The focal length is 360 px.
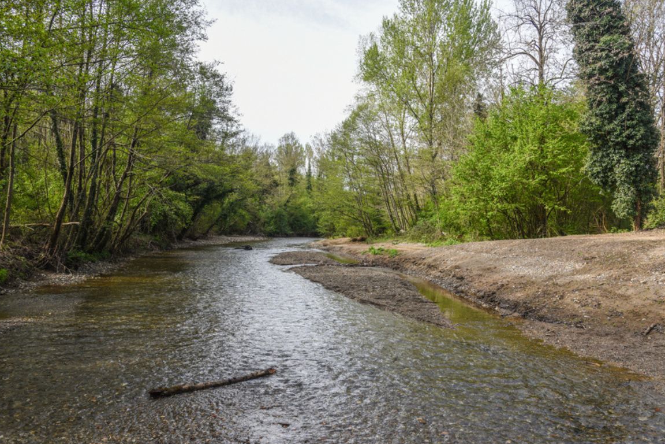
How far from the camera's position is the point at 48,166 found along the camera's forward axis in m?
15.1

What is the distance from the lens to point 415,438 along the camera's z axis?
3.80 m

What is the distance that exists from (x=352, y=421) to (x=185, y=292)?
8509mm

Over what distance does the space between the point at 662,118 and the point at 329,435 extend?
25.0 meters

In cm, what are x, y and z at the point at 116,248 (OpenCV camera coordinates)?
(-1159, 143, 1902)

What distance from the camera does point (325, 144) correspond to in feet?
139

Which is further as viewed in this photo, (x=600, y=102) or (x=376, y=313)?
(x=600, y=102)

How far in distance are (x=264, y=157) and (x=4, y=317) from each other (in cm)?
4519

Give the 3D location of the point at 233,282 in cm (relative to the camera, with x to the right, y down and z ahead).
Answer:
(-367, 225, 1320)

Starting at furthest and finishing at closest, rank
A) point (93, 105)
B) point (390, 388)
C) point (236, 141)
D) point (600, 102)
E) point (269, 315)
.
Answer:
point (236, 141), point (600, 102), point (93, 105), point (269, 315), point (390, 388)

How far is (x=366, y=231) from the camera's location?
39.0m

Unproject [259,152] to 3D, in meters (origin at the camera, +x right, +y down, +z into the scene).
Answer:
(-11.61, -11.04, 56.57)

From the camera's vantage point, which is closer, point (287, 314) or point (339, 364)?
point (339, 364)

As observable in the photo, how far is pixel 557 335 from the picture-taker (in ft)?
24.2

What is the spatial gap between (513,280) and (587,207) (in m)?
12.6

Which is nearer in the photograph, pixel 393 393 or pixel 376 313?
pixel 393 393

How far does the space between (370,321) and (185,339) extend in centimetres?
404

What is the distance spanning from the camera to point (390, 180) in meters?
33.5

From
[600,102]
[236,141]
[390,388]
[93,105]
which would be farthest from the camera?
[236,141]

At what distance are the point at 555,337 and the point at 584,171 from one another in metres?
13.6

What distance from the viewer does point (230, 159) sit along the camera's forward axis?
93.0ft

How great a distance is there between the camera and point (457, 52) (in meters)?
26.8

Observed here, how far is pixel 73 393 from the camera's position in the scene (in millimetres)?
4473
